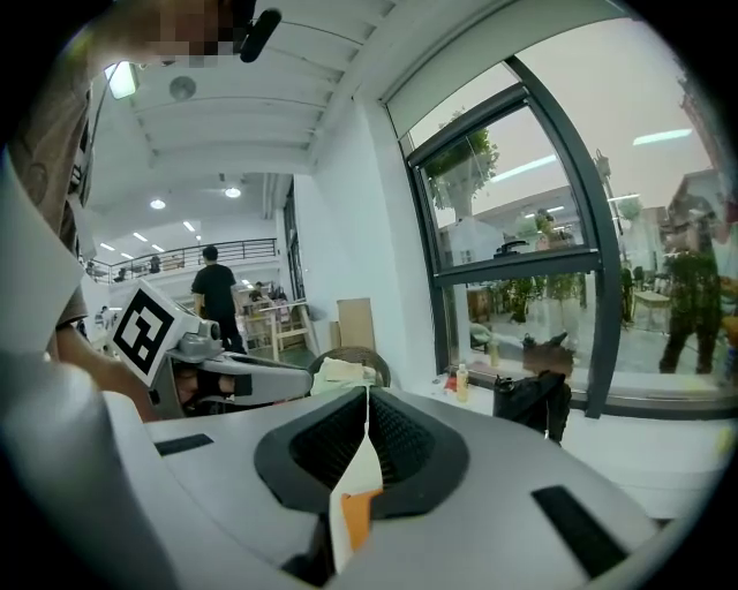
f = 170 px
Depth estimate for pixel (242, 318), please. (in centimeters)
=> About 279.1cm
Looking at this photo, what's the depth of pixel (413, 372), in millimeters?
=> About 987mm
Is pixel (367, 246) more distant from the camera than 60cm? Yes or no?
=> Yes
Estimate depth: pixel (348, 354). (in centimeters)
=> About 119.3cm
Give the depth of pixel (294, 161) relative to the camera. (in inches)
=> About 64.8in
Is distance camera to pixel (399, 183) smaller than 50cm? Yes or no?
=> No
